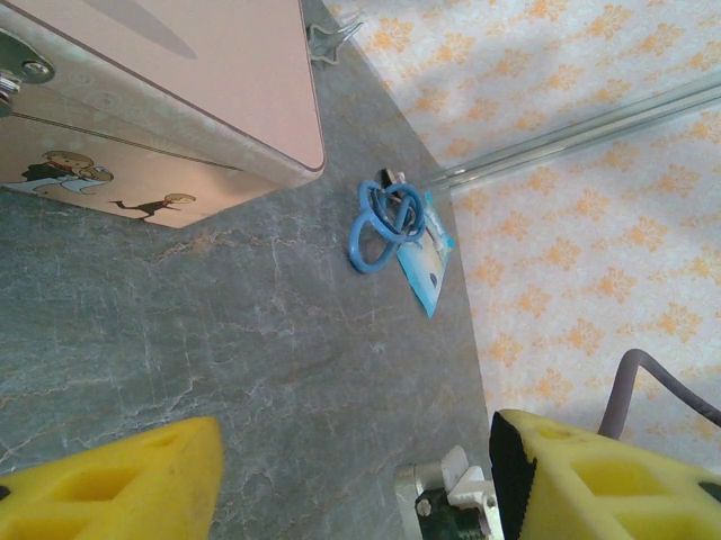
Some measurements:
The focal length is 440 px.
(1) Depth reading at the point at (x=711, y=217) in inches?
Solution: 25.5 inches
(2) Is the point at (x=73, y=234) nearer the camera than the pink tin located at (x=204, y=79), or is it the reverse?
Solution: the pink tin located at (x=204, y=79)
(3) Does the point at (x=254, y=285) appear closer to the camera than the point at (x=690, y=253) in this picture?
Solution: yes
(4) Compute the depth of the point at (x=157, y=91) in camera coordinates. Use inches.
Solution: 4.7 inches
